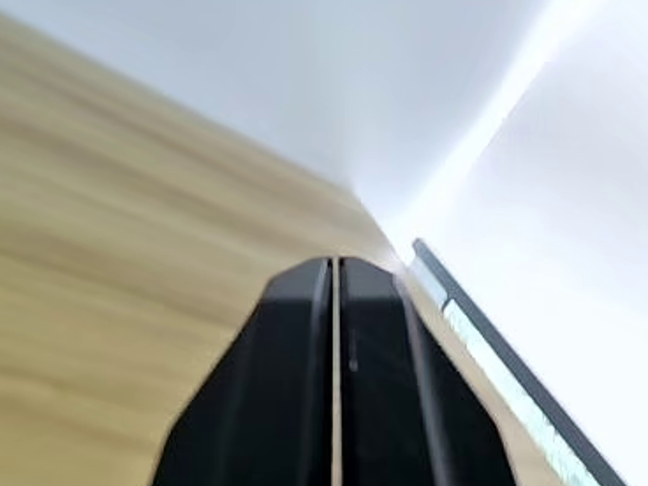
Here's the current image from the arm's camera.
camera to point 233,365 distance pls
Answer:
6.6 centimeters.
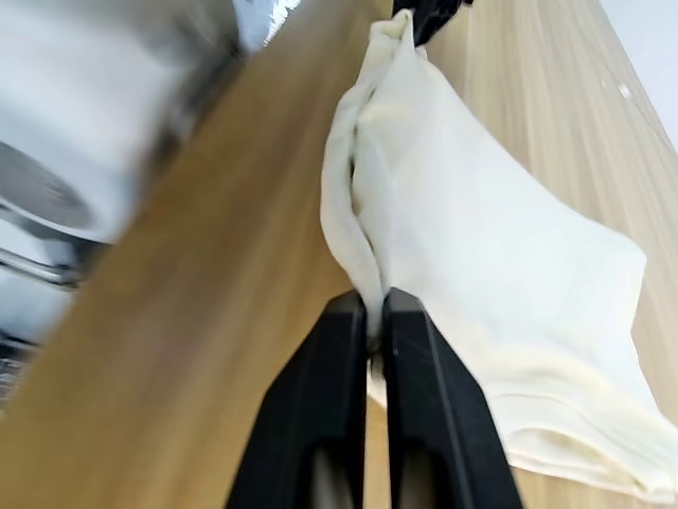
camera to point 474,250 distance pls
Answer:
18.4 centimeters.
